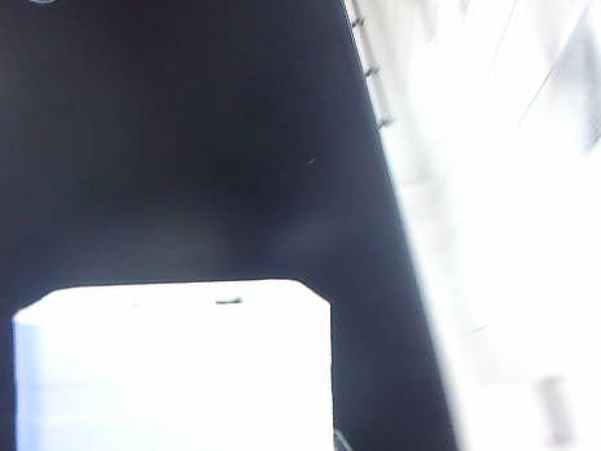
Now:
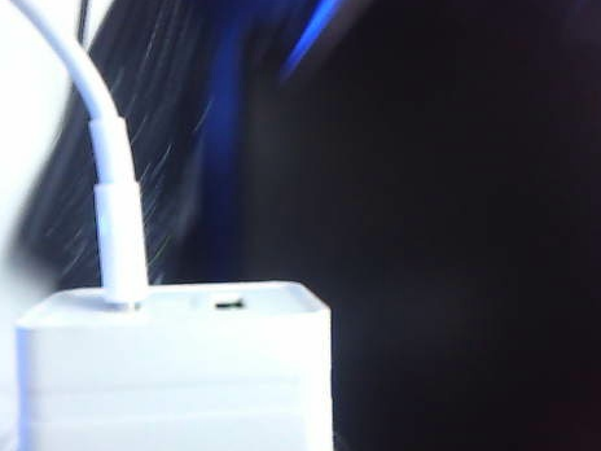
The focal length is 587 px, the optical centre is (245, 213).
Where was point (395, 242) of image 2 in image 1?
[87, 150]
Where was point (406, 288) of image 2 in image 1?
[98, 191]
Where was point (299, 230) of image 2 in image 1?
out of view
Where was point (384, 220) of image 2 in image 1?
[76, 131]
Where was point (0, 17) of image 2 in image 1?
out of view
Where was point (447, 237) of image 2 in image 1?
[132, 140]
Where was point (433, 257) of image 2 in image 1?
[120, 159]
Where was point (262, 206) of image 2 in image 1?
out of view
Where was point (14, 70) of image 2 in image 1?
out of view
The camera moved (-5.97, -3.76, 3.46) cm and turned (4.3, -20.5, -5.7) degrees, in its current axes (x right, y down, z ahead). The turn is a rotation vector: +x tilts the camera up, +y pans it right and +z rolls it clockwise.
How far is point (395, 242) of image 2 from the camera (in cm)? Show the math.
Match in image 1: (87, 150)
Lens distortion: small
With the camera's turn undone = (87, 150) rotated by (-4.3, 20.5, 5.7) degrees = (305, 191)
Parallax in x = 305 − 395 = -90 px
Pixels from centre = 305 − 245 = 60 px
Depth = (focal length × move right − pixels from centre × move ahead) / parallax = (587 × (-5.97) − 60 × 3.46) / (-90) = (-3504.39 − 207.6) / (-90) = -3711.99 / (-90) = 41.2 cm
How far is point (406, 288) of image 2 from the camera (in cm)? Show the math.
Match in image 1: (98, 191)
Lens distortion: small
With the camera's turn undone = (98, 191) rotated by (-4.3, 20.5, 5.7) degrees = (312, 232)
Parallax in x = 312 − 406 = -94 px
Pixels from centre = 312 − 245 = 67 px
Depth = (focal length × move right − pixels from centre × move ahead) / parallax = (587 × (-5.97) − 67 × 3.46) / (-94) = (-3504.39 − 231.82) / (-94) = -3736.21 / (-94) = 39.7 cm
